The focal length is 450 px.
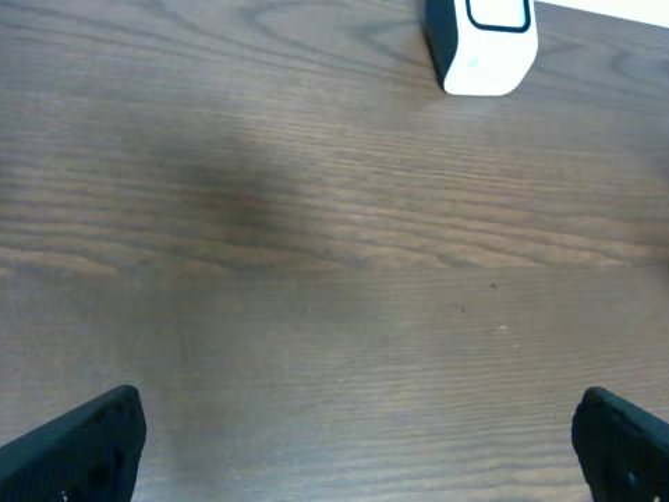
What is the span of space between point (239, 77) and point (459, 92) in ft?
0.706

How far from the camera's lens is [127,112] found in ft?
1.172

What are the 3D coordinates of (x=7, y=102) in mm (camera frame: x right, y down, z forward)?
(-235, -107, 337)

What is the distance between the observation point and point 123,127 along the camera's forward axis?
1.153 feet

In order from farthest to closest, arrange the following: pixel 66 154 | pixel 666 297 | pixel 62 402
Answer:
pixel 666 297, pixel 66 154, pixel 62 402

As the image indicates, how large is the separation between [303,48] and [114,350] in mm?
306

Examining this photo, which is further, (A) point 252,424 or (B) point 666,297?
(B) point 666,297

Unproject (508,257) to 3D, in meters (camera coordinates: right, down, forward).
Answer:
(0.154, 0.006, 0.393)

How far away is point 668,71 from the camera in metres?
0.563

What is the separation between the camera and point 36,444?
70mm

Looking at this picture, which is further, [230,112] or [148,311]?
[230,112]

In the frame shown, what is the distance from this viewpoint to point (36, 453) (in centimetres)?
6.8

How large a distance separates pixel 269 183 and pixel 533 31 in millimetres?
285

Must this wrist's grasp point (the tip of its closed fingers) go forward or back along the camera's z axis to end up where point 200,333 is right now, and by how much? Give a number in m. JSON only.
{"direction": "forward", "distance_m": 0.214}

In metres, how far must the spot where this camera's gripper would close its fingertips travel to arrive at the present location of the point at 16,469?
0.057

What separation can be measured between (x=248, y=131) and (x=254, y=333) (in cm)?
16.7

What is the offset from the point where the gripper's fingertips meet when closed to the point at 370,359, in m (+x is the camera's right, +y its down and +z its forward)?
(0.022, 0.045, 0.235)

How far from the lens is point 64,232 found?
313 mm

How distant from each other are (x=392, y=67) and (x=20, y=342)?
379mm

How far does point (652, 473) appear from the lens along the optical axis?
6.9 cm

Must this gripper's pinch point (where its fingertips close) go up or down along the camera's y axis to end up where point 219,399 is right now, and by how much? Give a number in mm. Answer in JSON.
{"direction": "down", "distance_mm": 62}

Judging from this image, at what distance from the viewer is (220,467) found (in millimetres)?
282

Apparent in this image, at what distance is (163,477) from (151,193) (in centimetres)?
19.1

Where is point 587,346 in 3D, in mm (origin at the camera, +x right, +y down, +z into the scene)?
(219, 83, 379)

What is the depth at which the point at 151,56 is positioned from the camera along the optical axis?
382 mm

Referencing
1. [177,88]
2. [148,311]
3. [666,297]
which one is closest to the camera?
[148,311]

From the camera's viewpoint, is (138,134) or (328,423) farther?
(138,134)
